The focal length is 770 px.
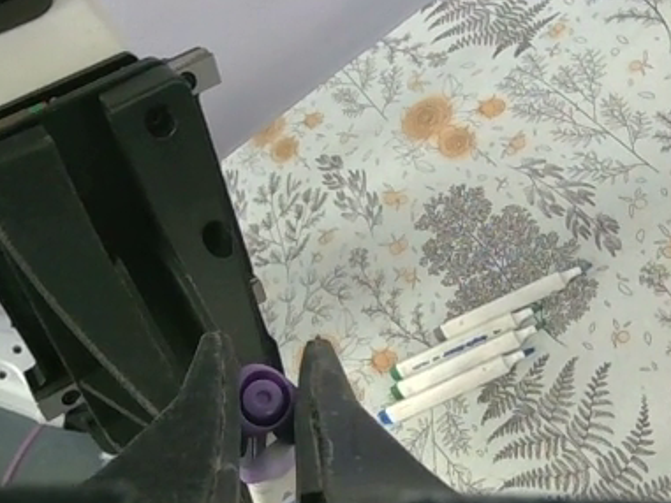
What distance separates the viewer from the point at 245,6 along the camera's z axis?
2.295 ft

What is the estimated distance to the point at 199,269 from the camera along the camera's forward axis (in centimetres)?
18.9

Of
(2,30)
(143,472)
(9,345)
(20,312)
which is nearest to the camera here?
(143,472)

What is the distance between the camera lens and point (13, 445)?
0.704 m

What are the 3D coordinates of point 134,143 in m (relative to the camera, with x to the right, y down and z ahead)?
(-0.048, -0.026, 0.181)

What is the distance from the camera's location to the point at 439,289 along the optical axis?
0.560 m

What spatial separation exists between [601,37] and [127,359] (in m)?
0.521

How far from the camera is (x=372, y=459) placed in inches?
3.35

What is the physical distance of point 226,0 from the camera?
2.256 ft

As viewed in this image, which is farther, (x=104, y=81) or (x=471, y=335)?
(x=471, y=335)

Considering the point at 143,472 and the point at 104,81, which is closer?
the point at 143,472

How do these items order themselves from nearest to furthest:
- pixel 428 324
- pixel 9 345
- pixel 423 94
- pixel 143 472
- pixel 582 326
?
pixel 143 472, pixel 9 345, pixel 582 326, pixel 428 324, pixel 423 94

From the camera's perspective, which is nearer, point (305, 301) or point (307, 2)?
point (305, 301)

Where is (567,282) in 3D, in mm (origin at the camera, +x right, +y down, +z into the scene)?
(152, 20, 514)

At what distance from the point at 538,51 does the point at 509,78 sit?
3.0 centimetres

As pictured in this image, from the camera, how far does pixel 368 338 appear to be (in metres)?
0.569

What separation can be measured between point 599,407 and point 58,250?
0.380 metres

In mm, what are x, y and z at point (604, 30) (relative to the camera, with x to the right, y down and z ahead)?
(203, -168, 597)

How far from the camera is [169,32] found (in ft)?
2.257

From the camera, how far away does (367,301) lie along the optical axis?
0.585 m

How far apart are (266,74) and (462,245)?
0.303 metres

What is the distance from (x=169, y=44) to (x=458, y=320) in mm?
375
